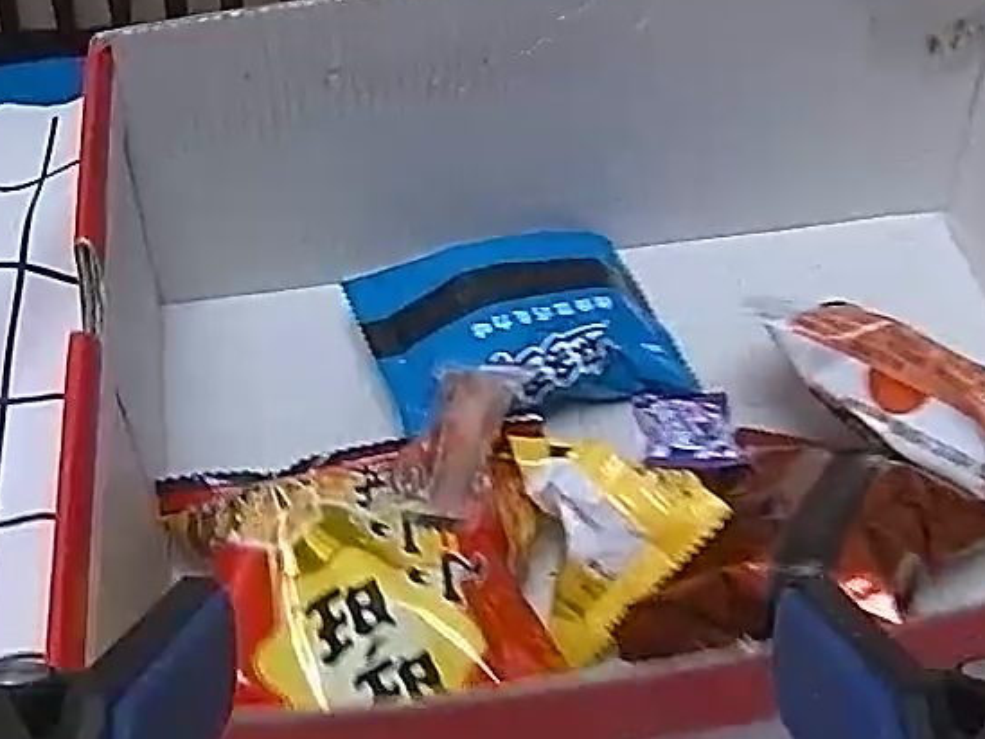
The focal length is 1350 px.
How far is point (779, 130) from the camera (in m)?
0.423
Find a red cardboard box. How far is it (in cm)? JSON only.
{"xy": [905, 135], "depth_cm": 43.2}
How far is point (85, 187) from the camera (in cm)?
31.2
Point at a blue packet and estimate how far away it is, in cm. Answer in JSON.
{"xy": [545, 306], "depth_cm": 39.1}
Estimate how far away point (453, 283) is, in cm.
39.7
